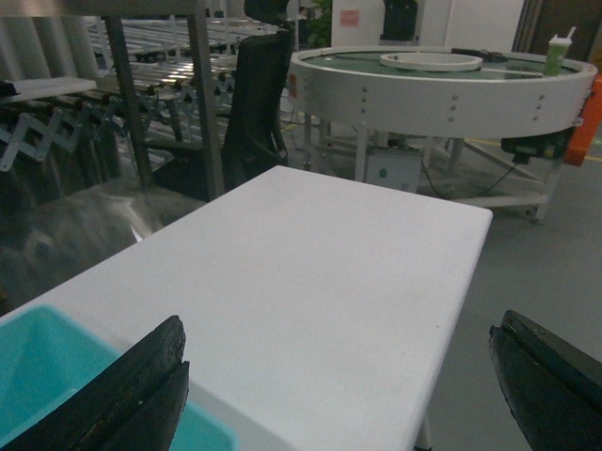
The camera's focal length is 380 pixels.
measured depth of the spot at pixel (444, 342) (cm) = 43.9
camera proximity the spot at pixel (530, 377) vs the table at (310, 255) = spot at pixel (530, 377)
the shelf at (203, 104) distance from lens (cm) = 110.9
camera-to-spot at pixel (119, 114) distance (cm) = 156.9
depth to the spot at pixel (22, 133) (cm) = 128.2
